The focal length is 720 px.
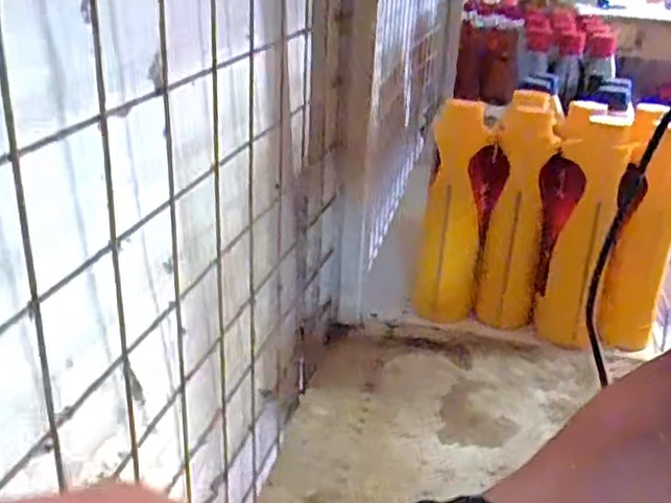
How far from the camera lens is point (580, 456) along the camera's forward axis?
0.329 meters

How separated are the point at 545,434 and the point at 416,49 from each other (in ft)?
3.317

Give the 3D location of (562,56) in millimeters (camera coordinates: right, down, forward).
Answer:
(379, -324, 1176)

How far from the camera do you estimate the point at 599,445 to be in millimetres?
334

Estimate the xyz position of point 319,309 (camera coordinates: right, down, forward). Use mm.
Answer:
(-17, 63, 777)

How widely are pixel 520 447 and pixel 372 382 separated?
15.4cm

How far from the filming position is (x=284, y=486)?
0.553 metres

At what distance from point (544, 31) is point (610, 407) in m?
1.032

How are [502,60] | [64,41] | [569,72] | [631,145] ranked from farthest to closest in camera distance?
[502,60], [569,72], [631,145], [64,41]

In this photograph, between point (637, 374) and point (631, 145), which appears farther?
point (631, 145)

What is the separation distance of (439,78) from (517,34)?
33.6 centimetres

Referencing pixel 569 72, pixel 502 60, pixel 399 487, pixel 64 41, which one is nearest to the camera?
pixel 64 41

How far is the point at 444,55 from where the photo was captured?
1.608 metres

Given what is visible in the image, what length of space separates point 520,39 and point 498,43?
8.1 cm

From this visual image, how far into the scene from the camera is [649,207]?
2.378 feet

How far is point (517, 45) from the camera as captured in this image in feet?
6.062

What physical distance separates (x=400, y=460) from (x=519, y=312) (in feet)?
0.873

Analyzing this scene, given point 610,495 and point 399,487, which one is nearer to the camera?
point 610,495

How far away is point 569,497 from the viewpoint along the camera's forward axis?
31.2 centimetres

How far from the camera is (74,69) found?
1.079 feet

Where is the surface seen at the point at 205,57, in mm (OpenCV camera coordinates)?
(-81, -121, 454)

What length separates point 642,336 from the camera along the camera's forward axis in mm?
751

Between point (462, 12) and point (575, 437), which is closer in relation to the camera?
point (575, 437)
